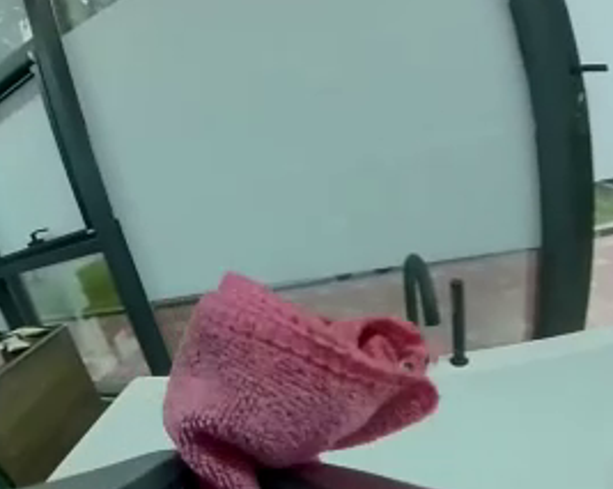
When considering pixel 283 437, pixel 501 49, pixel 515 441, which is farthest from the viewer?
pixel 501 49

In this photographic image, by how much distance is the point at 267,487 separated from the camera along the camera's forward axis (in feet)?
0.27

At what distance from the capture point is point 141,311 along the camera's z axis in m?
1.16

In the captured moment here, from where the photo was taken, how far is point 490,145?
911 mm

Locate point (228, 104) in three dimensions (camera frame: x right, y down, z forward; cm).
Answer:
(-21.5, -41.3, 96.3)

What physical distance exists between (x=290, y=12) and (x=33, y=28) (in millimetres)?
905

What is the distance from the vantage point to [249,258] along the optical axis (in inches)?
42.34

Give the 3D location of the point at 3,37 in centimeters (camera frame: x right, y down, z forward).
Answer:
(-115.7, -89.1, 96.7)

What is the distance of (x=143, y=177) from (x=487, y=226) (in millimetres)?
1062

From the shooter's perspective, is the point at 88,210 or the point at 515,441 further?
the point at 88,210

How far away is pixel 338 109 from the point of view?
0.94 meters

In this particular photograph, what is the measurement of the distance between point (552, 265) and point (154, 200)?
49.02 inches

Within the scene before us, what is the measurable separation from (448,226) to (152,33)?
1.05 metres

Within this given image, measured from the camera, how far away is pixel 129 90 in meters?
0.98

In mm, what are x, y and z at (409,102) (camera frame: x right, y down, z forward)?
(281, -379, 911)

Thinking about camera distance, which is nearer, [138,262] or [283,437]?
[283,437]

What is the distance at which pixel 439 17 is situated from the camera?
33.13 inches

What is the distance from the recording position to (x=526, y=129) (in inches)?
35.05

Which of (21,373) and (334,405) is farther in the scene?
(21,373)

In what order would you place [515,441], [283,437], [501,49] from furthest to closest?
1. [501,49]
2. [515,441]
3. [283,437]

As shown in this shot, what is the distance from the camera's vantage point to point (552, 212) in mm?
909

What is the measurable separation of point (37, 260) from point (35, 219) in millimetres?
177

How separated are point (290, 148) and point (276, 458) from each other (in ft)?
3.14
